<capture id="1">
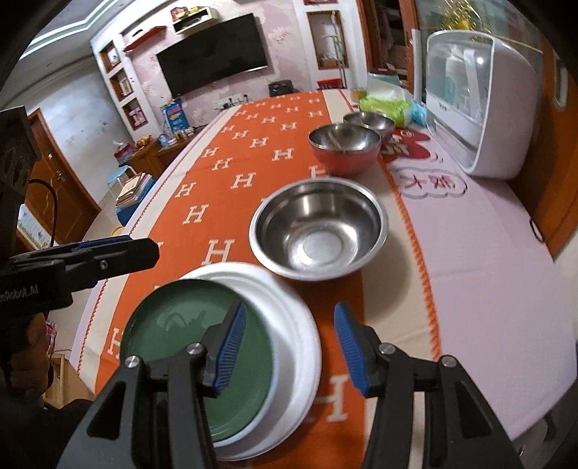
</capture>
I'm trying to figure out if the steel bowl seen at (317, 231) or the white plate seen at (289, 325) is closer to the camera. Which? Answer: white plate
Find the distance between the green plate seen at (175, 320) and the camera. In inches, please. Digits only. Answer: 8.3
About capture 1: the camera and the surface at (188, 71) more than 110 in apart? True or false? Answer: False.
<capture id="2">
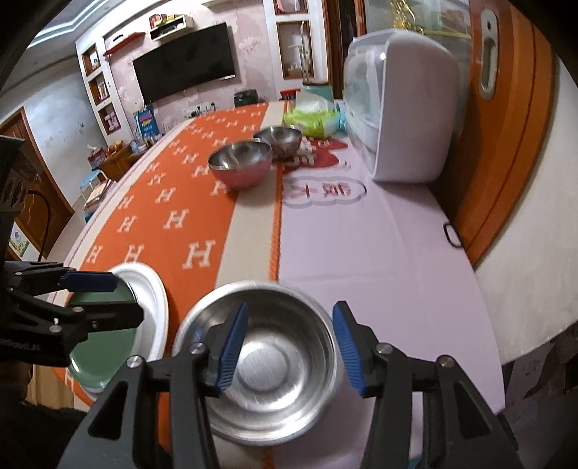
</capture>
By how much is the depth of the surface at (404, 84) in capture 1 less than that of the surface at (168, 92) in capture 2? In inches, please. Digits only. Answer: 39.3
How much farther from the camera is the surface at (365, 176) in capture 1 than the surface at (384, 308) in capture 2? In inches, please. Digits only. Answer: 4.5
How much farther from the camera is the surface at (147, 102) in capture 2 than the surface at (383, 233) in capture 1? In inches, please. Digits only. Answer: 56.8
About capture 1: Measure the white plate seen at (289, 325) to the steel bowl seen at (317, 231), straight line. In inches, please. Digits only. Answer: 5.1
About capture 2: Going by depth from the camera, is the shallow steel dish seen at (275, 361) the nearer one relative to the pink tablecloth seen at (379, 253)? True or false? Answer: True.
